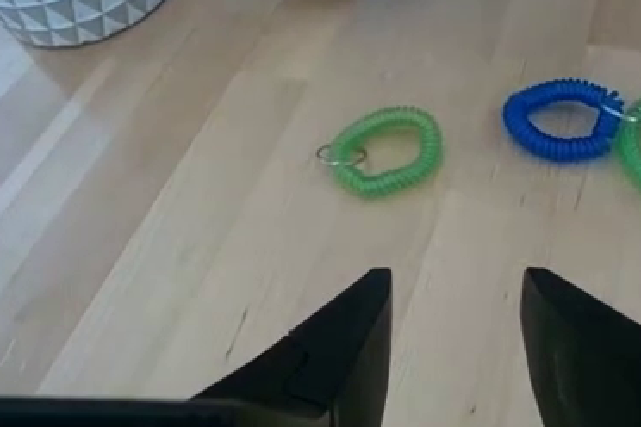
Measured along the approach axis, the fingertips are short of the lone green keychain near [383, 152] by 17.3cm.
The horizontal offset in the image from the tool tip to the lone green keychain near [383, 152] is 1.7cm left.
